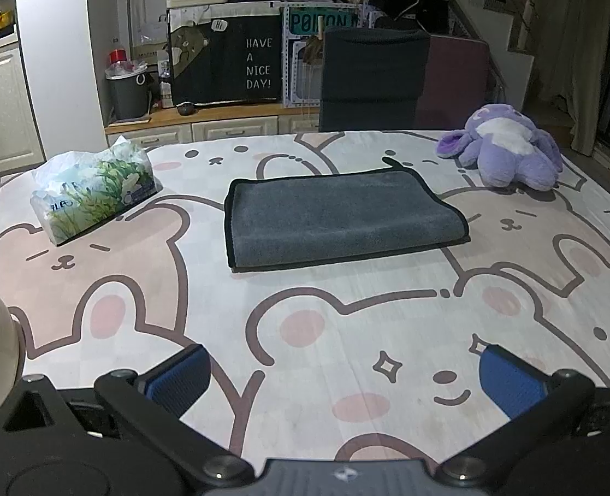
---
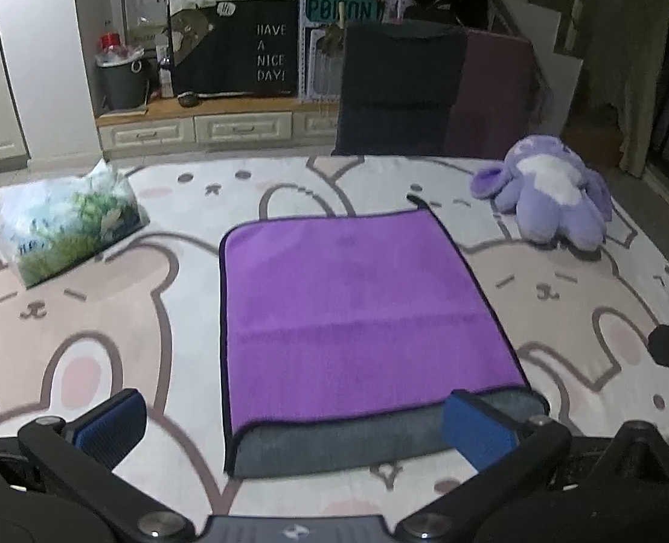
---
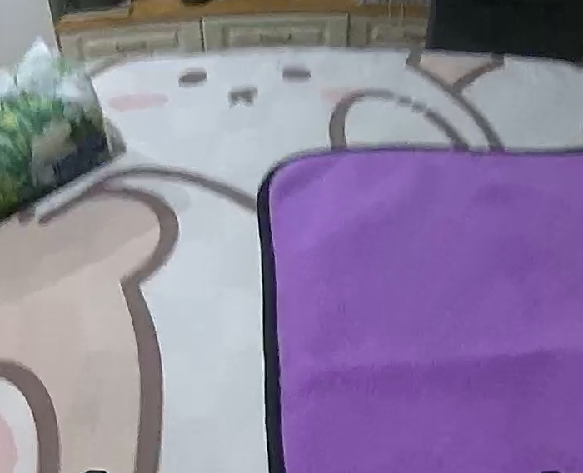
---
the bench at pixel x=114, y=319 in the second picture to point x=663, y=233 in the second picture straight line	270.5 centimetres
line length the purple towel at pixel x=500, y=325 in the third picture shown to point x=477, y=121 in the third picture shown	21.4 centimetres
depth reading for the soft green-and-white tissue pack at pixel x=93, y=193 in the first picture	49.4 centimetres
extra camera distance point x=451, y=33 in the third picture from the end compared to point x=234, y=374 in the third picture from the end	162.3 centimetres
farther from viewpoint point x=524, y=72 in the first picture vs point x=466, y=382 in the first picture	point x=524, y=72 in the first picture
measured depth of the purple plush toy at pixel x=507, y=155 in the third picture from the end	59.1 centimetres
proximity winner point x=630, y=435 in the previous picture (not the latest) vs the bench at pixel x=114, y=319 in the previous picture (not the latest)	point x=630, y=435 in the previous picture (not the latest)
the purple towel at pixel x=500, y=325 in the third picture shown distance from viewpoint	30.9 centimetres
